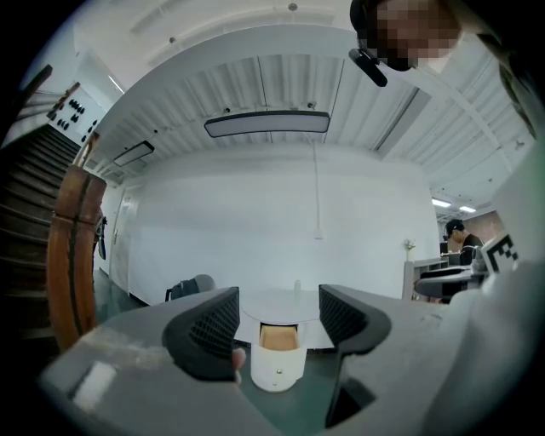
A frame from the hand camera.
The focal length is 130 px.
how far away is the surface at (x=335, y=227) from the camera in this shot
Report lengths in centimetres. 130.8 centimetres
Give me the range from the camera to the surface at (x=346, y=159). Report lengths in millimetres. 1492 millimetres
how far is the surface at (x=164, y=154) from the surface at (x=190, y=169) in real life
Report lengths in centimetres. 83.2 centimetres
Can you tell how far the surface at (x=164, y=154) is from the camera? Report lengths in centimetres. 173.5 centimetres
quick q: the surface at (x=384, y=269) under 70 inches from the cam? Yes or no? Yes
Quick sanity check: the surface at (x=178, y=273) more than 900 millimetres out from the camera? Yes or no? Yes
